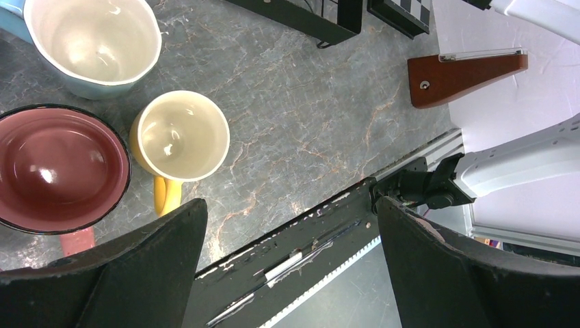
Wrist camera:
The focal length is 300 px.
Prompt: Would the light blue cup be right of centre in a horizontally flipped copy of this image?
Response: yes

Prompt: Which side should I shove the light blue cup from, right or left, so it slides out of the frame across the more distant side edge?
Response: left

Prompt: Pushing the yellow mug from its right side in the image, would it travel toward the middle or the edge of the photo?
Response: the edge

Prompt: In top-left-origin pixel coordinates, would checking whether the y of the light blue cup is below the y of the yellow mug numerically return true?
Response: yes

